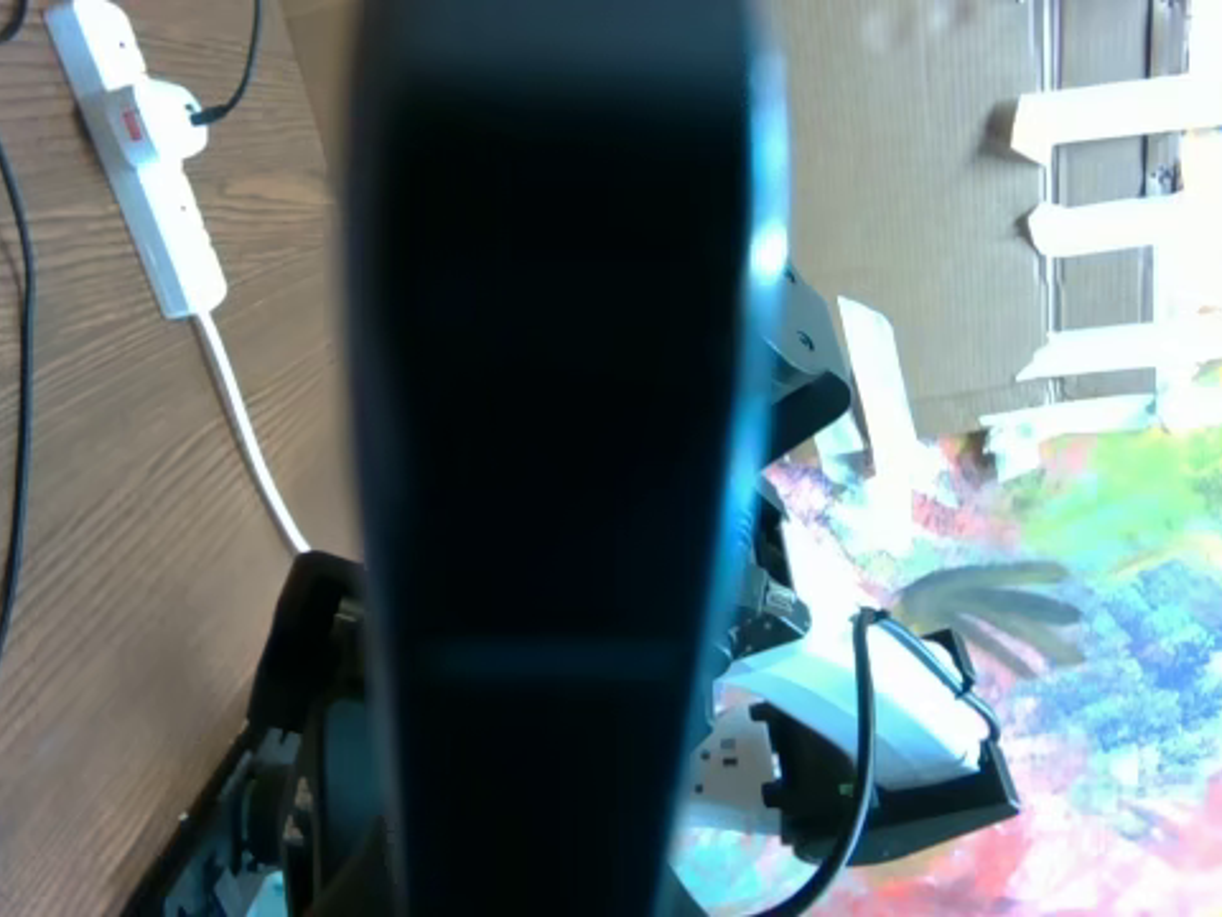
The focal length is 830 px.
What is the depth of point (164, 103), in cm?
53.0
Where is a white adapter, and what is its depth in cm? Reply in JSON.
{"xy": [138, 110], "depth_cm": 51.7}
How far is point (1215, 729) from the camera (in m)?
1.09
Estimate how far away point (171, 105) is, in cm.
53.6
